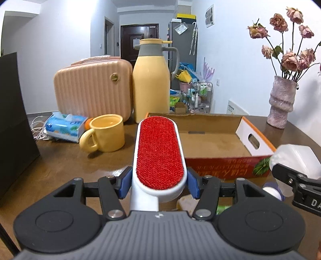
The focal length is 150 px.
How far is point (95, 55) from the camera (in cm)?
242.2
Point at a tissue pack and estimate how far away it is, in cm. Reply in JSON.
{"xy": [64, 127], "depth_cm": 40.1}
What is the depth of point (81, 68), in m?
0.428
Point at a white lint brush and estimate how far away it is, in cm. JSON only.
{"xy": [159, 152], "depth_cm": 14.9}
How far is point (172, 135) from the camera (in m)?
0.173
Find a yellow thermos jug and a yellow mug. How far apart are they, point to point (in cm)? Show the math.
Yellow thermos jug: pixel (151, 84), depth ≈ 48.2 cm
Yellow mug: pixel (108, 135), depth ≈ 37.3 cm
Difference across the image ≈ 19.9 cm
Depth difference = 48.2 - 37.3 = 10.9 cm
Total distance = sqrt(difference across the image^2 + depth difference^2) = sqrt(19.9^2 + 10.9^2) = 22.7 cm
